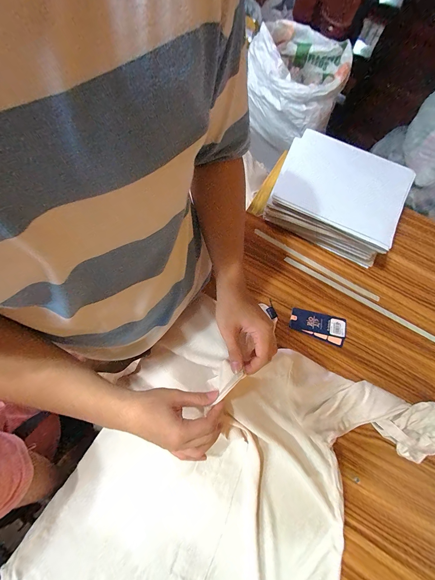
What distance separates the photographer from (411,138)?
1079mm

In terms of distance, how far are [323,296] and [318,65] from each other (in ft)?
3.74

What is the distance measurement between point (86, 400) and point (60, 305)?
136 mm

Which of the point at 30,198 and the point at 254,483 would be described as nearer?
the point at 30,198

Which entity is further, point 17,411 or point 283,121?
point 283,121

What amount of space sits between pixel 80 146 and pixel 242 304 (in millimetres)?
268

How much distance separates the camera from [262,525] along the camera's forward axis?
0.42 metres

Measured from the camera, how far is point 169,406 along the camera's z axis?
0.35 metres

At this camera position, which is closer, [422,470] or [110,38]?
[110,38]

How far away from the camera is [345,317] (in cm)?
53.7

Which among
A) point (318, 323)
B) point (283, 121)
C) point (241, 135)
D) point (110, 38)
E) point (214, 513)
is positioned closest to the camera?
point (110, 38)

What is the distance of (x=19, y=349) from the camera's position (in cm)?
31.4

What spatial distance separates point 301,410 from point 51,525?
46.4 cm

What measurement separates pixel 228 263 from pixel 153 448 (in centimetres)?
36.7

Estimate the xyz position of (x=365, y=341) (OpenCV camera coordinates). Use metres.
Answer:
(0.312, 0.108, 0.524)

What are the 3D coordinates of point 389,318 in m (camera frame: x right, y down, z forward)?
(0.372, 0.062, 0.539)

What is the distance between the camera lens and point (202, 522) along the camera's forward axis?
424mm

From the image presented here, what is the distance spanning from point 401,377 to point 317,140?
1.749ft

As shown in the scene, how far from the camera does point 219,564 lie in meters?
0.41

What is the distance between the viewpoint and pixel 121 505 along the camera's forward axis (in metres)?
0.43

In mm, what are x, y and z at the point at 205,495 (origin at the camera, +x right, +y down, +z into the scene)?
(-20, 360, 436)

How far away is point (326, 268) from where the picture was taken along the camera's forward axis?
0.57 metres

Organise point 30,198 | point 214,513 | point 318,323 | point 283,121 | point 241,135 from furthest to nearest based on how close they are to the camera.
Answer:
point 283,121, point 318,323, point 214,513, point 241,135, point 30,198
